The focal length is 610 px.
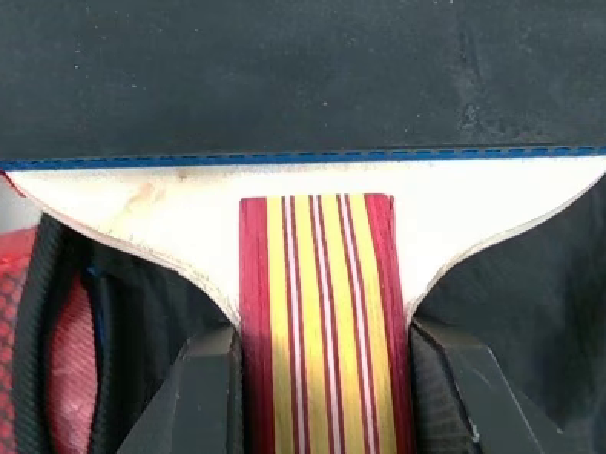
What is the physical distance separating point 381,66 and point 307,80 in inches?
0.54

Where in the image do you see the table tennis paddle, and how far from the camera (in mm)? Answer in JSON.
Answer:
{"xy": [301, 22], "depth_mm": 116}

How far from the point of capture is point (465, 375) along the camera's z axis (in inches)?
2.81

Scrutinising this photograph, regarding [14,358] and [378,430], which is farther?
[14,358]

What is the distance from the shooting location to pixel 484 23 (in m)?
0.12

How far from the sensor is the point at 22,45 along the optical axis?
11.0 centimetres

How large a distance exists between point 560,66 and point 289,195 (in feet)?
0.19

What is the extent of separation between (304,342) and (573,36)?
0.08m

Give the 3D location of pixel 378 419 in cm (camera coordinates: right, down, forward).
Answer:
(1.0, 2.6, 8.0)

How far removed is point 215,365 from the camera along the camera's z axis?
7.4 centimetres

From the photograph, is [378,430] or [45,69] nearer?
[378,430]

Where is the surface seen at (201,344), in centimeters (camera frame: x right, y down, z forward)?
(-1.4, 1.6, 8.2)

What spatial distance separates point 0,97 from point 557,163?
99 mm

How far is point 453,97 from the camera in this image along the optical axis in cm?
11.3

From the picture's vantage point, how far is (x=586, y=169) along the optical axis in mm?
112

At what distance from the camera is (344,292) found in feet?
0.29

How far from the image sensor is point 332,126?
109 mm

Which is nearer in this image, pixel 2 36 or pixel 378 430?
pixel 378 430
